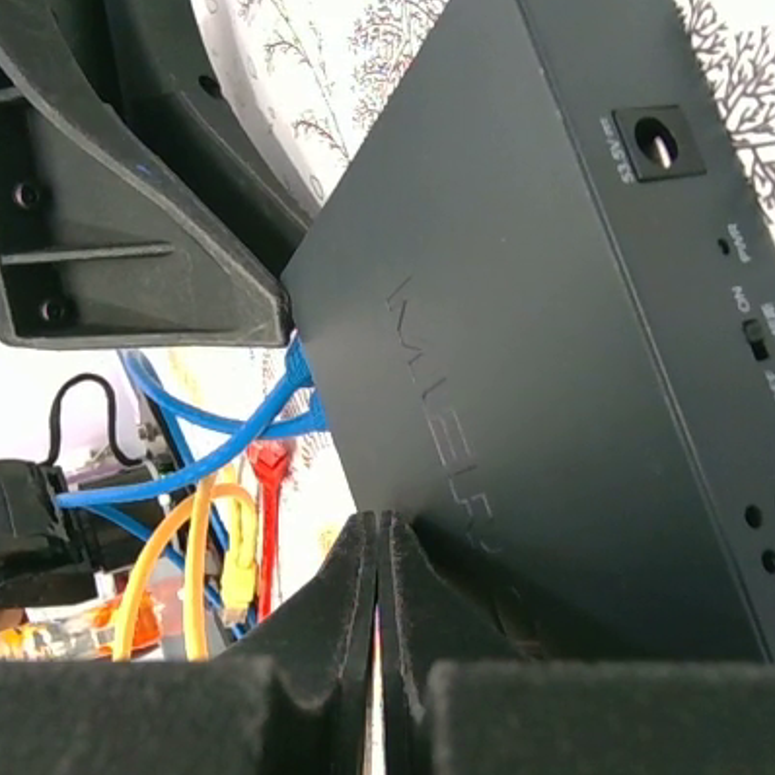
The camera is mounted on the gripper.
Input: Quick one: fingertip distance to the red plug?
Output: Around 15.6 centimetres to the red plug.
